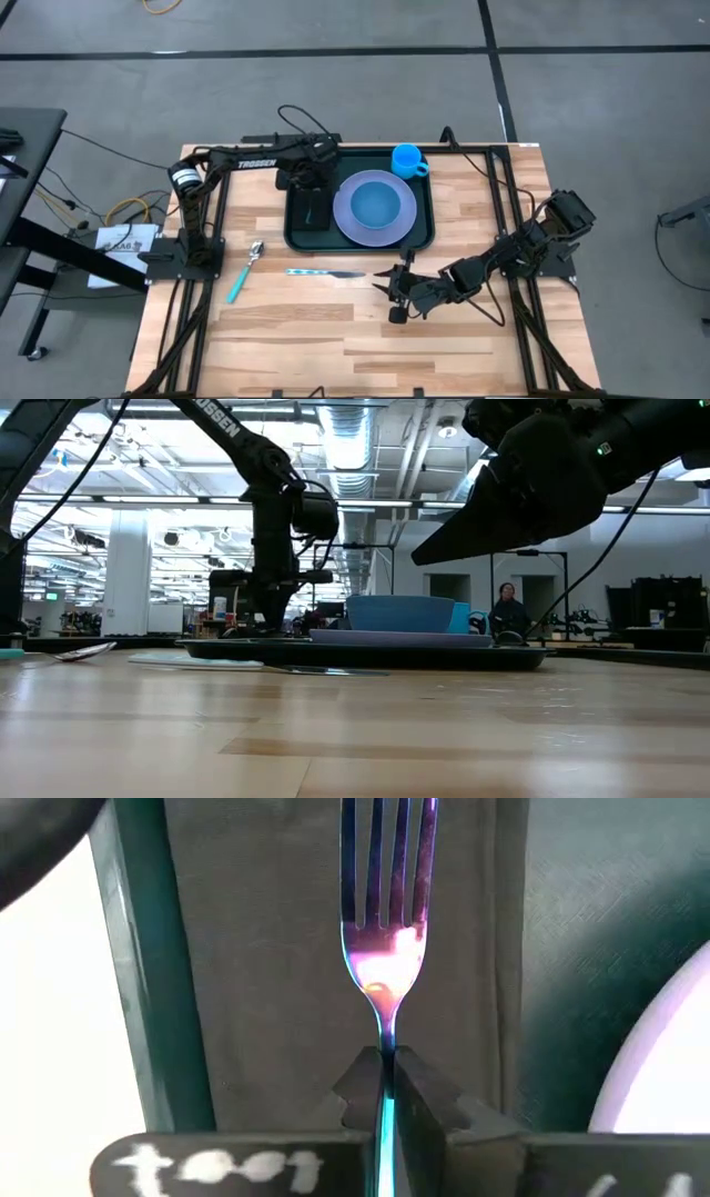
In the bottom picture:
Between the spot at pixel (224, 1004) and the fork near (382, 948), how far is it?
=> It comes to 2.8 inches.
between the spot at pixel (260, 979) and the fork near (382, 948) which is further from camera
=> Probably the spot at pixel (260, 979).
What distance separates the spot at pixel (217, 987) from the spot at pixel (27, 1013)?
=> Estimated: 3.2 inches.
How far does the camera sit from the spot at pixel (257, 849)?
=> I'd estimate 5.2 inches.
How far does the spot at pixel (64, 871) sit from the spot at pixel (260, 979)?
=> Estimated: 3.4 inches.
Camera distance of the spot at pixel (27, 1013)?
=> Looks like 5.7 inches.
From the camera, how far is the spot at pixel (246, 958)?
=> I'd estimate 5.4 inches.
